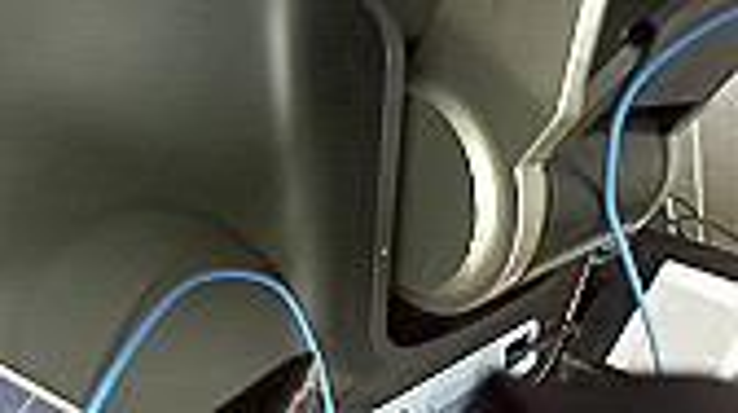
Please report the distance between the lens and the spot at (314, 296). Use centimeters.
roughly 21.5 cm

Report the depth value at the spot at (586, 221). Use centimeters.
roughly 18.6 cm

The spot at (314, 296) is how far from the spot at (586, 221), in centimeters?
roughly 14.2 cm

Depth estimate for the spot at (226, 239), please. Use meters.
roughly 0.184 m

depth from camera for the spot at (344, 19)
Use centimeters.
roughly 16.8 cm

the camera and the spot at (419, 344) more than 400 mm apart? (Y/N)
N

